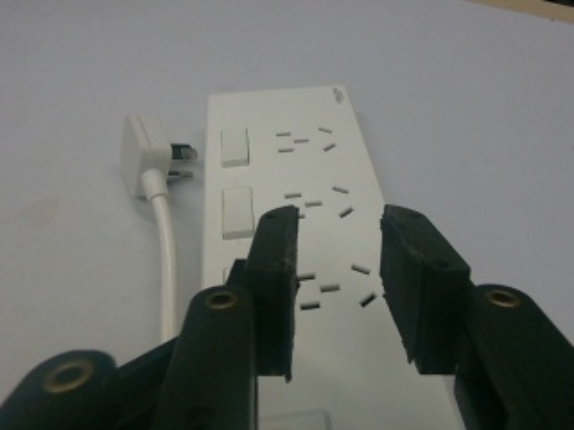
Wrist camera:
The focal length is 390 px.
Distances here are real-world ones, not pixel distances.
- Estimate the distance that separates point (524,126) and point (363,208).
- about 155 millimetres
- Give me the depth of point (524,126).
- about 254 millimetres
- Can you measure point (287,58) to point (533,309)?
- about 284 millimetres
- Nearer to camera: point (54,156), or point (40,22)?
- point (54,156)
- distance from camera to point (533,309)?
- about 67 millimetres
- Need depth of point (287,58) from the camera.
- about 309 millimetres
